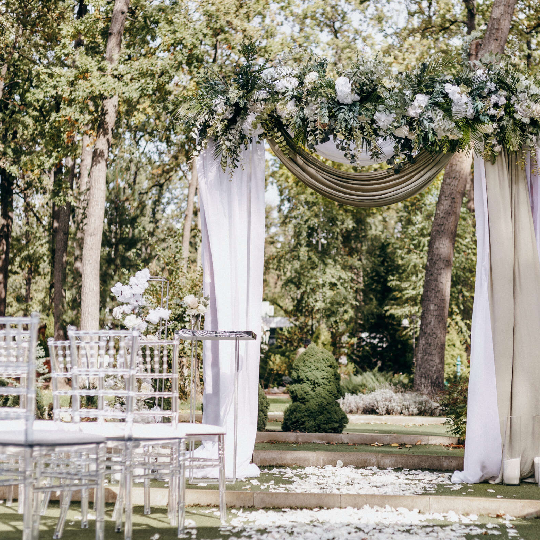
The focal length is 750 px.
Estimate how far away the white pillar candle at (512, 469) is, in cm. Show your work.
Edges: (512, 458), (512, 484)
True size ≈ 23.7 cm
Size in the image = 484 - 458 = 26 px
Distance = focal length * true size / size in the image = 750 * 23.7 / 26 = 683.7 cm
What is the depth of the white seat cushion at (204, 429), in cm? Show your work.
Edges: (177, 428), (225, 431)
True size ≈ 32.5 cm
Size in the image = sqrt((225 - 177)^2 + (431 - 428)^2) = 48 px
Distance = focal length * true size / size in the image = 750 * 32.5 / 48 = 507.8 cm
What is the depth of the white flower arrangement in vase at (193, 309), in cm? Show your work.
Edges: (194, 295), (194, 328)
True size ≈ 31.2 cm
Size in the image = 328 - 295 = 33 px
Distance = focal length * true size / size in the image = 750 * 31.2 / 33 = 709.1 cm
